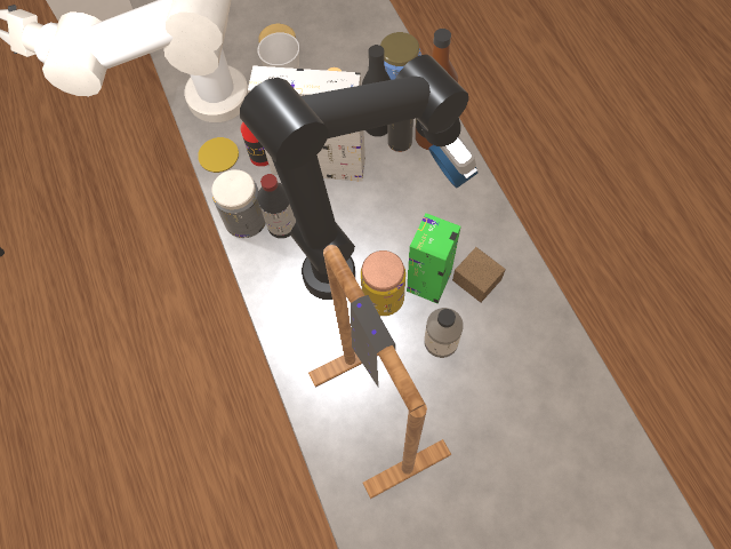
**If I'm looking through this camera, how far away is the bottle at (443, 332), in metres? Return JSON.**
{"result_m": 1.19}

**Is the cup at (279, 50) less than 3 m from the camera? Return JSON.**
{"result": true}

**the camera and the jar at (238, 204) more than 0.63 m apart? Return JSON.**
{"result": true}

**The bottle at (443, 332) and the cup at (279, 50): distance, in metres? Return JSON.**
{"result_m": 0.76}

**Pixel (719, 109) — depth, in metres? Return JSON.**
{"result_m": 2.31}

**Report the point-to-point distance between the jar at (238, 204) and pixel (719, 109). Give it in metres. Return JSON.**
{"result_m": 1.81}

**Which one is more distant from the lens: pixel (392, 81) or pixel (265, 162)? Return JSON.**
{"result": "pixel (265, 162)"}

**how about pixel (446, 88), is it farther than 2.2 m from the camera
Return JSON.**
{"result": false}

